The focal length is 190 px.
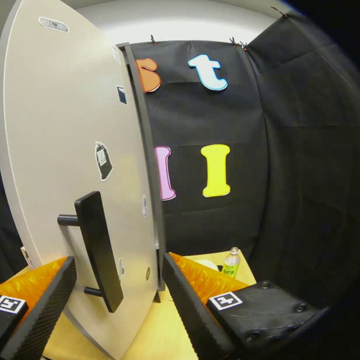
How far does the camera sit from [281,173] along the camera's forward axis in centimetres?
82.6

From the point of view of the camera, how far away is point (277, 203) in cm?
85.4

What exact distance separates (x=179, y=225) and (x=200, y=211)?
13.1 cm

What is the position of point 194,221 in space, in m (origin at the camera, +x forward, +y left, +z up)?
(0.935, -0.081, -0.235)

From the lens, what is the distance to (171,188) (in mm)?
888

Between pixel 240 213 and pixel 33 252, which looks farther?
pixel 240 213

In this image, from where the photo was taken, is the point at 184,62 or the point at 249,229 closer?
the point at 184,62

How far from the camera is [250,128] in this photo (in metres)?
0.869

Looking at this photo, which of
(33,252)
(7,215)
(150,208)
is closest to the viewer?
(33,252)

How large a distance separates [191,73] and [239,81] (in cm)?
24.9

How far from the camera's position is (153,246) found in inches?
16.19

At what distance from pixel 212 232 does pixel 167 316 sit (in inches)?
21.85

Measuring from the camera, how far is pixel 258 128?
2.861 feet

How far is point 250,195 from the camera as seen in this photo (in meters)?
0.939

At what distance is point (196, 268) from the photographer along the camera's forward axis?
0.396ft

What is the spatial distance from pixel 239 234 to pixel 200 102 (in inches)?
30.56

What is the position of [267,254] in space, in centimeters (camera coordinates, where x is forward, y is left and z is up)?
(89.7, -51.6, -44.3)
